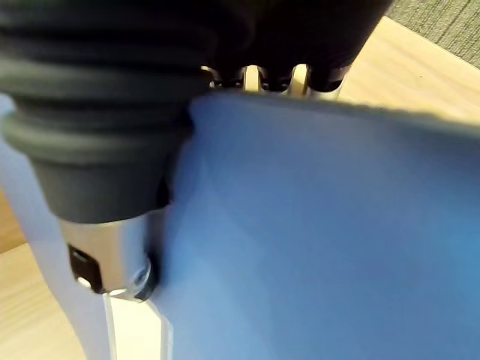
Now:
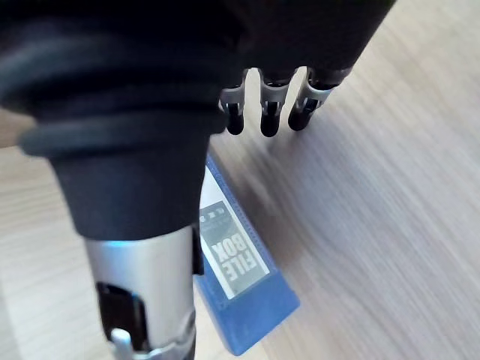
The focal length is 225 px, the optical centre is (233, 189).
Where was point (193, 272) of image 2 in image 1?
on the gripper
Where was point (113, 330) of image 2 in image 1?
on the gripper
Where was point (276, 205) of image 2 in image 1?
hidden
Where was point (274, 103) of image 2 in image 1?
moved
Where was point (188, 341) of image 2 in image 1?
on the gripper
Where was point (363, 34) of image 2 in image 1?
on the gripper
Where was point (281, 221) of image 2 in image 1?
hidden
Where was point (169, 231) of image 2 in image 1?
on the gripper
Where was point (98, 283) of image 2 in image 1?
on the gripper
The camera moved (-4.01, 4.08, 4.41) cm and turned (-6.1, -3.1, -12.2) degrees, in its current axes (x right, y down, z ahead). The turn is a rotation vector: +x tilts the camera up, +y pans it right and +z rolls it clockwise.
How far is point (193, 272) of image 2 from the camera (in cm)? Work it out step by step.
Same point in image 1: it moves with the camera, so can't triangulate
Depth by eye ≈ 7.2 cm
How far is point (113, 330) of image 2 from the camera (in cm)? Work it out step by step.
Same point in image 1: it moves with the camera, so can't triangulate
Depth by eye ≈ 6.8 cm
